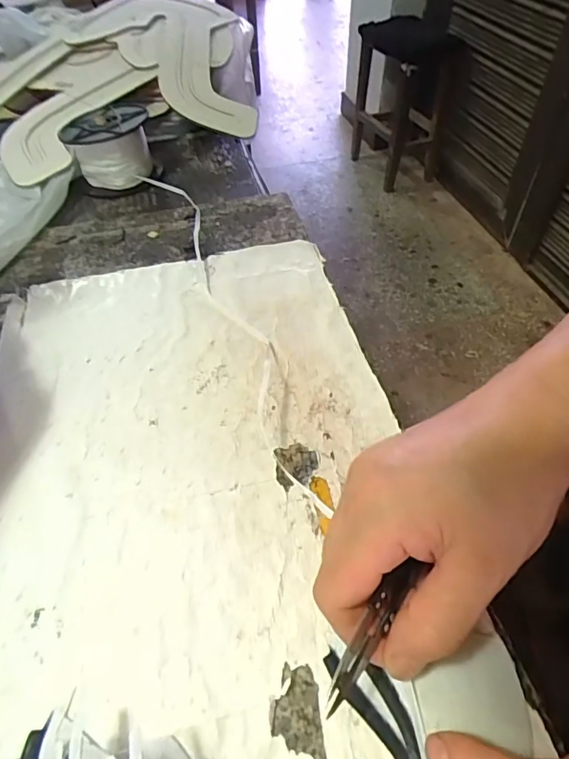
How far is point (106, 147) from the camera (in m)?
0.48
